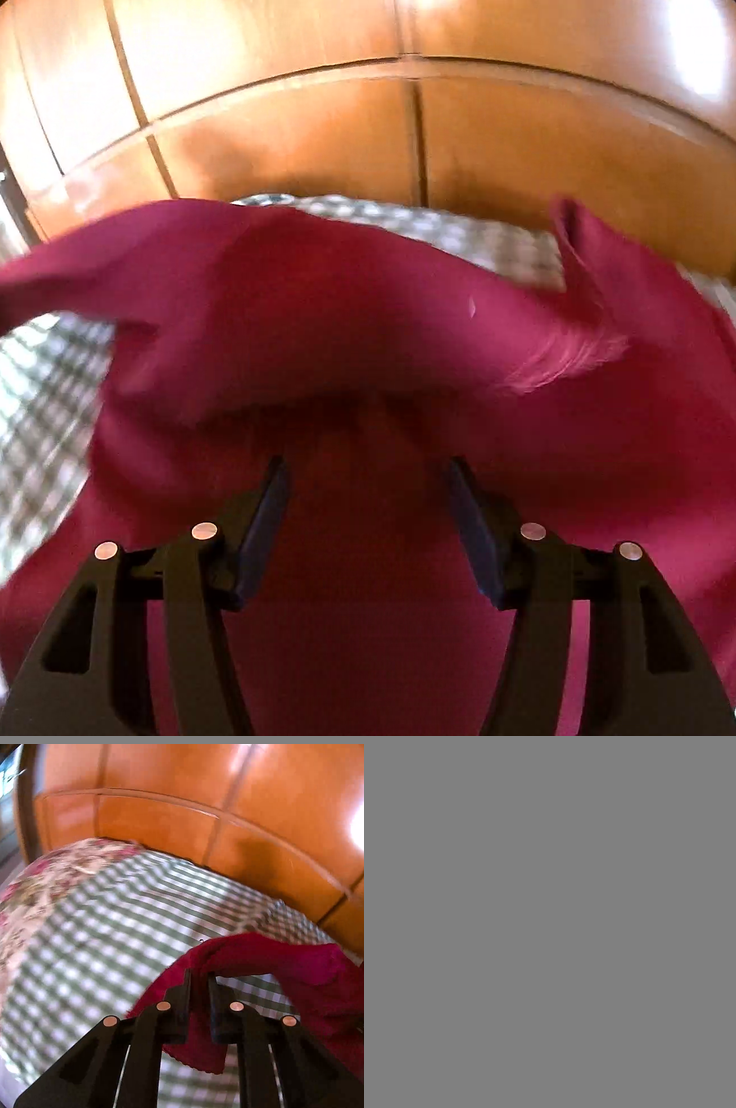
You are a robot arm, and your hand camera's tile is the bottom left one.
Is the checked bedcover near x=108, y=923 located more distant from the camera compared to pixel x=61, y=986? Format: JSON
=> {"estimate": true}
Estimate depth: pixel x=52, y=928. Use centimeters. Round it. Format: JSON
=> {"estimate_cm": 22}
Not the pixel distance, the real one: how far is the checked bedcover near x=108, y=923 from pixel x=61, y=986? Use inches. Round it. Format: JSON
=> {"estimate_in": 5}
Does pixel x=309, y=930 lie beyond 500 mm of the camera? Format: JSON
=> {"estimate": false}
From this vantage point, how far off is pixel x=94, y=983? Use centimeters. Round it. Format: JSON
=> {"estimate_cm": 20}
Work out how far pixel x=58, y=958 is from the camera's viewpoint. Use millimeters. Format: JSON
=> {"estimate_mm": 203}
